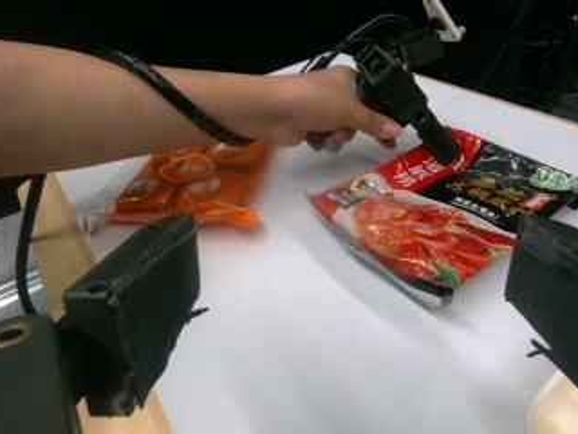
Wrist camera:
Query: Between the point at [438, 64] and the packet located at [447, 225], what's closest to the camera?
Result: packet located at [447, 225]
Query: Which is closest to the camera between the point at [161, 324] and the point at [73, 156]?
Result: point at [161, 324]
Query: From the camera, how far is the point at [522, 203]? Use centimetres. Just the number.
Result: 31.2
